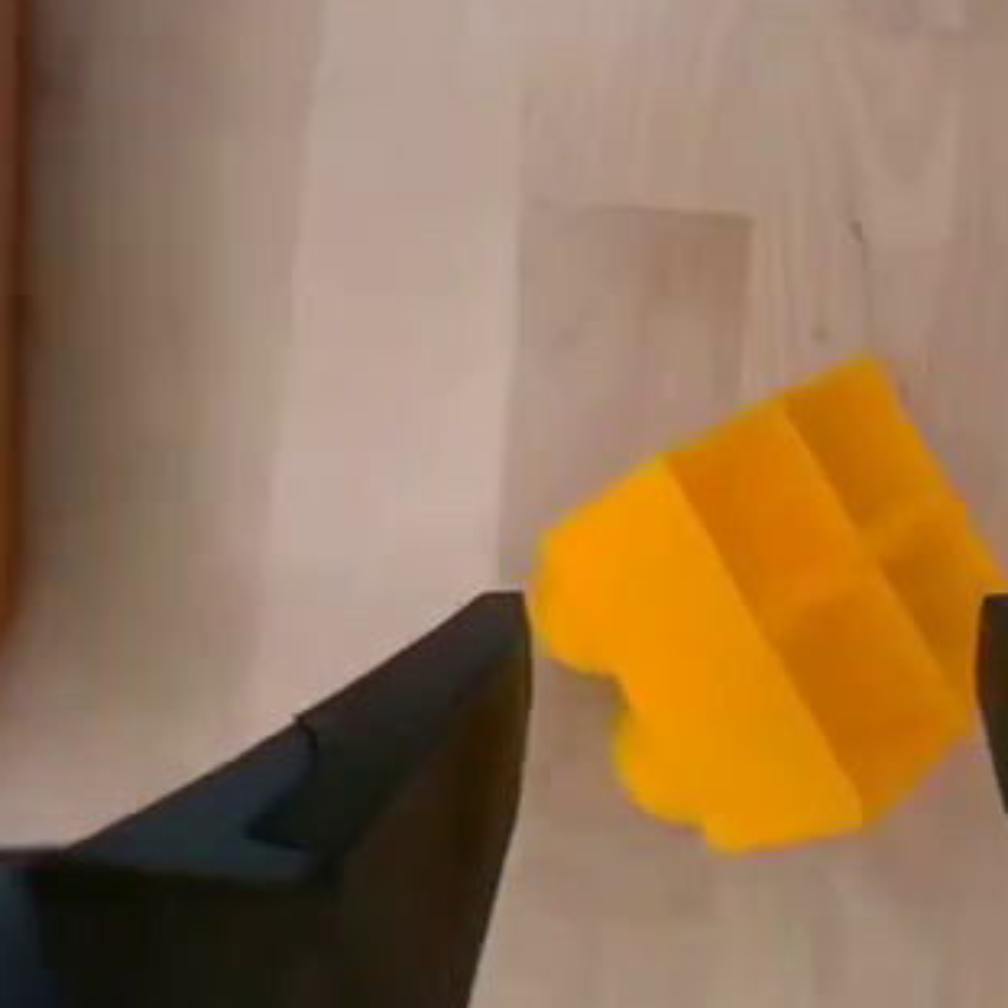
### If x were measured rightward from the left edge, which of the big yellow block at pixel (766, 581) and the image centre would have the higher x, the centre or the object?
the object

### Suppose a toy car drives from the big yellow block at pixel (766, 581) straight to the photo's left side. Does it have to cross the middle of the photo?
yes

